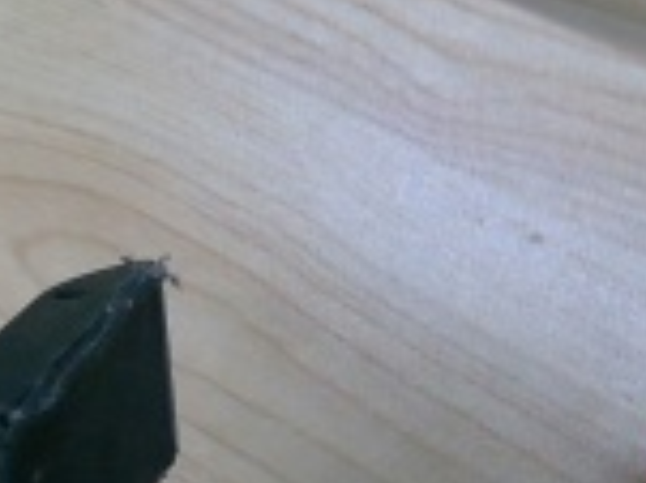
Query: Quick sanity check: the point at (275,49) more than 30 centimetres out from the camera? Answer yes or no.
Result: no
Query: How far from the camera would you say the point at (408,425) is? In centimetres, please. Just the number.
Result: 13.2
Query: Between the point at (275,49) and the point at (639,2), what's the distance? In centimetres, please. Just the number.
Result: 6.3
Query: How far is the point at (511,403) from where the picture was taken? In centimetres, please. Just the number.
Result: 13.1
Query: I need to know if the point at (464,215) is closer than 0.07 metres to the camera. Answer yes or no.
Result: no
